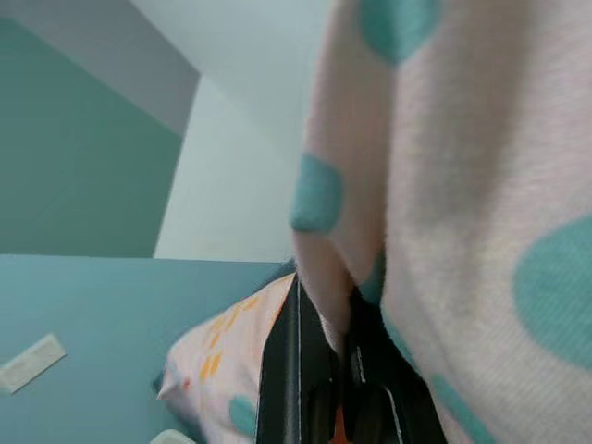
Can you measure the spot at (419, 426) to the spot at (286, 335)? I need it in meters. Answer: 0.027 meters
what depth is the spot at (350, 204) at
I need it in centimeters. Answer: 6.1 centimeters
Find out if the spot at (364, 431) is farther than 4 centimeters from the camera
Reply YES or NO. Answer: YES
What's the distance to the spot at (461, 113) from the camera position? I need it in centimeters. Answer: 5.8 centimeters
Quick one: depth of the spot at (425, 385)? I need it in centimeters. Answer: 6.7 centimeters
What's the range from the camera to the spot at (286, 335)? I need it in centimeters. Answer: 7.3 centimeters
